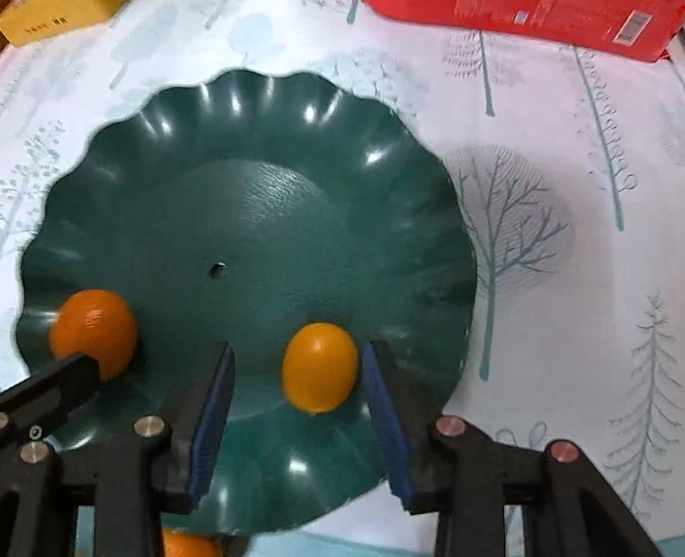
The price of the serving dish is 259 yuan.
**Question:** How much extra depth does pixel [193, 327] have over the small orange @ [319, 367]? In cm, please.
**Answer:** 3.2 cm more distance.

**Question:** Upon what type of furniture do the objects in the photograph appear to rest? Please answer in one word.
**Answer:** Table

**Question:** How far apart, point to point, are the small orange @ [319, 367] and pixel [193, 327]? In cm, please.
**Answer:** It's about 7.2 cm.

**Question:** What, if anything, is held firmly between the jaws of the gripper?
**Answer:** Nothing is held firmly

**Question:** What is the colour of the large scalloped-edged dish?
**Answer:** Dark green

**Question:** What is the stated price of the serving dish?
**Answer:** The stated price of the serving dish is 259 yuan.

